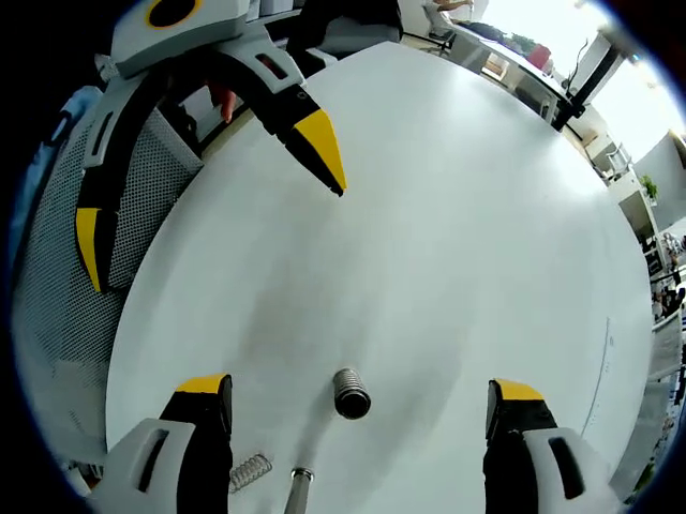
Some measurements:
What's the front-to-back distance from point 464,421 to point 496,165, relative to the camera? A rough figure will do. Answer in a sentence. The range offset of point 496,165 beyond point 464,421 is 8 cm.
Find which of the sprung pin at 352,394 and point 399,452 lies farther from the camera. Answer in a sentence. Depth comparison of the sprung pin at 352,394 and point 399,452: the farther is point 399,452.
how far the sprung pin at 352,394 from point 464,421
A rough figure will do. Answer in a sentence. A string stretched from the sprung pin at 352,394 to point 464,421 would measure 12 cm.
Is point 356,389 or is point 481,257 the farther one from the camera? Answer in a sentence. Out of point 356,389 and point 481,257, the one further from the camera is point 481,257.
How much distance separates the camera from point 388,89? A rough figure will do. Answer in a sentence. In this image, the depth of point 388,89 is roughly 24 cm.
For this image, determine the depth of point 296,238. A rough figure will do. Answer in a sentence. The image puts point 296,238 at a depth of 17 cm.
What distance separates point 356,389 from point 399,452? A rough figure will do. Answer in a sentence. The segment joining point 356,389 and point 399,452 has a length of 10 cm.
